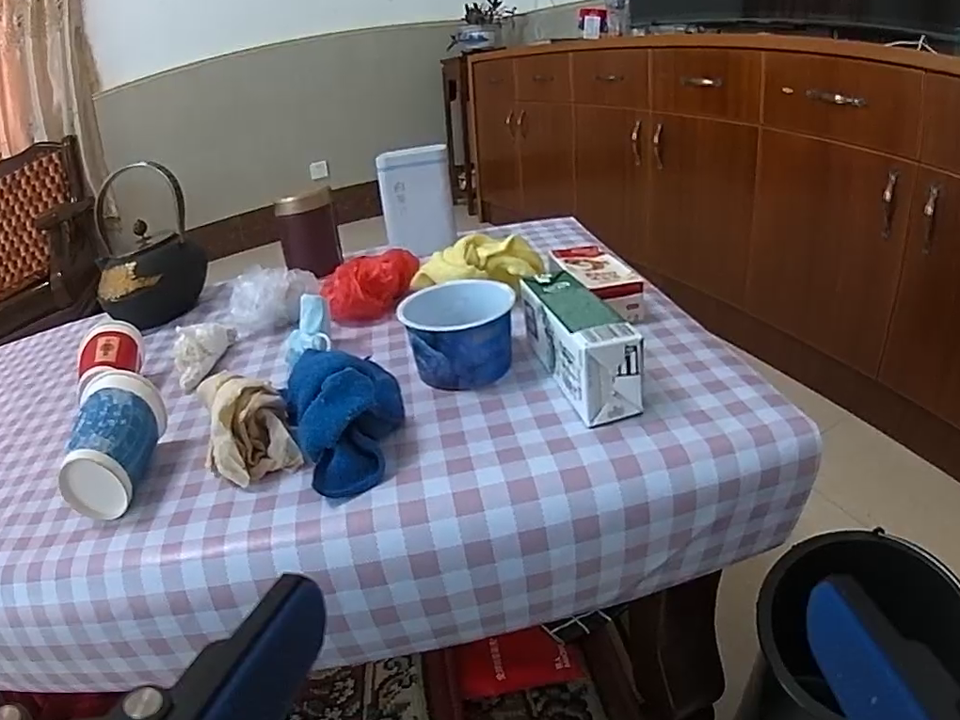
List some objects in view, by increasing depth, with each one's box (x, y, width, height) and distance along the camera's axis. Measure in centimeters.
blue paper cup: [58, 369, 110, 151], 28.5 cm
blue cloth: [284, 350, 121, 149], 29.7 cm
beige cloth: [197, 373, 107, 115], 31.0 cm
green and white carton: [521, 271, 123, 156], 31.8 cm
blue paper cup: [397, 280, 118, 110], 35.5 cm
red paper cup: [77, 320, 66, 65], 38.0 cm
yellow cloth: [411, 232, 136, 58], 47.7 cm
red plastic bag: [321, 248, 98, 75], 47.9 cm
black kettle: [95, 161, 113, 169], 50.3 cm
red plastic bag: [454, 626, 132, 72], 56.9 cm
brown cylindrical canister: [274, 186, 69, 92], 57.4 cm

